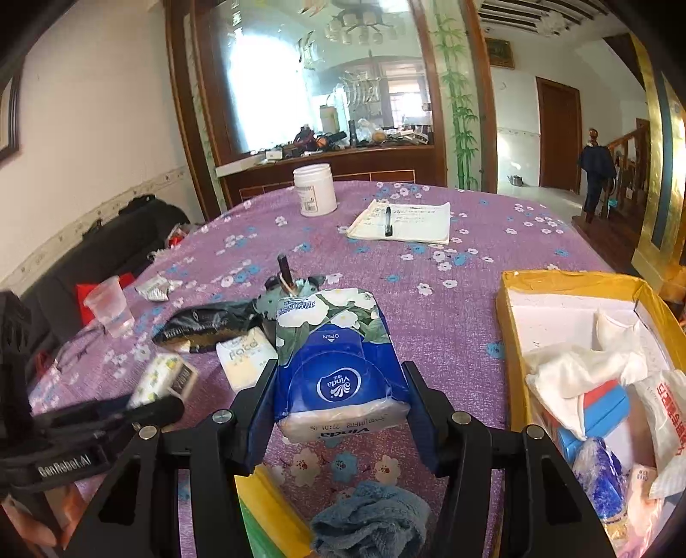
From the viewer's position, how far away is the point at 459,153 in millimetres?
1071

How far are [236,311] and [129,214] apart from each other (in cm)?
142.1

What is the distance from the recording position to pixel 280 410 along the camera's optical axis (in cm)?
9.4

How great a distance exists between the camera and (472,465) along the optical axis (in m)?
0.053

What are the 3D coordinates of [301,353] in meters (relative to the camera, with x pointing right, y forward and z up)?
(-0.016, 0.111, -0.025)

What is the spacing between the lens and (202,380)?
224 millimetres

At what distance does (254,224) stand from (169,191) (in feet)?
4.559

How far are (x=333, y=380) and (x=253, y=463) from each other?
0.046 meters

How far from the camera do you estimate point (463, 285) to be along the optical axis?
0.945 ft

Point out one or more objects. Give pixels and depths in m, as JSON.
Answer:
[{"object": "yellow box", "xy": [512, 344], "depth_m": 0.165}, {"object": "blue Vinda tissue pack", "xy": [339, 365], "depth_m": 0.106}, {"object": "blue rag", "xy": [371, 520], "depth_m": 0.086}]

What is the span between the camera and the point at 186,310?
0.256 meters

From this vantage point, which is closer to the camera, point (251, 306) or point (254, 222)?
point (251, 306)

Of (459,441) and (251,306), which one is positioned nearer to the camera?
(459,441)

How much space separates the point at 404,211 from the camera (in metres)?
0.503

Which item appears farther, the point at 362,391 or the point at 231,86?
the point at 231,86

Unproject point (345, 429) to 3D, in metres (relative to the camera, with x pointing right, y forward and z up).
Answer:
(0.003, 0.094, -0.052)

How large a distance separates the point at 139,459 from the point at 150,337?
301mm

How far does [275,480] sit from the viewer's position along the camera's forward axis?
143mm
